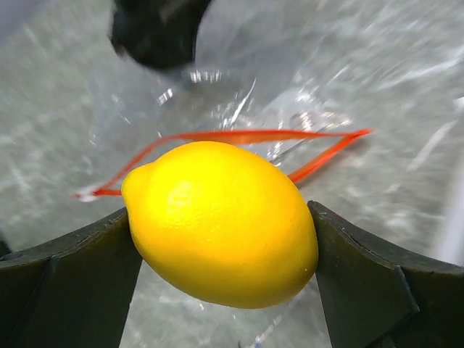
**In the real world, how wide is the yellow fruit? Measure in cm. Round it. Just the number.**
7

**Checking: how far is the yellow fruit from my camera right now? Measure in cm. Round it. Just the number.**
10

